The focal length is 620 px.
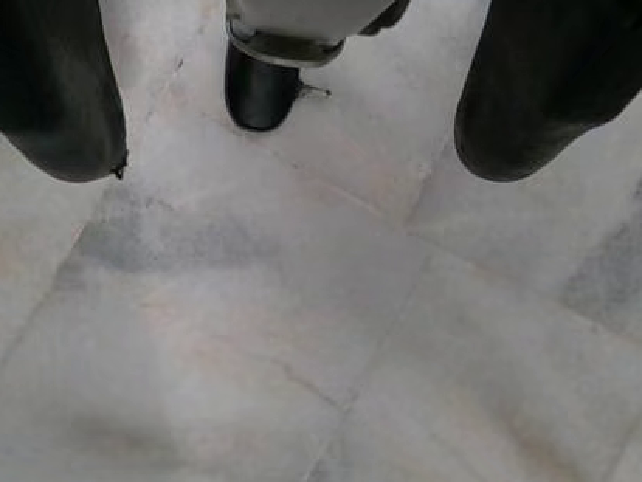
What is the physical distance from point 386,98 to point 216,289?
0.259 m

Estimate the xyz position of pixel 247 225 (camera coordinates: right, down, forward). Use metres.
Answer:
(-0.074, -0.016, 0.621)

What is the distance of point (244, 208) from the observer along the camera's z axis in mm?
620

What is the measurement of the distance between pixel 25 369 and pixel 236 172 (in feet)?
0.957

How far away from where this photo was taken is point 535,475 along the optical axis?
67.7cm

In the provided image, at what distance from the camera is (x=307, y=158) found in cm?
62.4

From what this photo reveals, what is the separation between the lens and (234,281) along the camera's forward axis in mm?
623

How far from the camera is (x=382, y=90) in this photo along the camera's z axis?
62.9cm

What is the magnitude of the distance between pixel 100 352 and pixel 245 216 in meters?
0.202

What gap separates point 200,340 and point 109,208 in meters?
0.162

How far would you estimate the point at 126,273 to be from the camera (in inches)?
24.05

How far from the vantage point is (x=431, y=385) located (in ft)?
2.150

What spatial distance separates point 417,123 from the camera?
0.636 metres

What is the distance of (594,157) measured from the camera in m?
0.663

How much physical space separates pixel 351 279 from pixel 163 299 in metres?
0.191

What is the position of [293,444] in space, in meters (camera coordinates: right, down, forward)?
(-0.028, 0.208, 0.640)

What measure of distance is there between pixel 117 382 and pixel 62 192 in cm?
19.9

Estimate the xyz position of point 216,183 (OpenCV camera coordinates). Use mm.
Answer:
(-105, -58, 615)
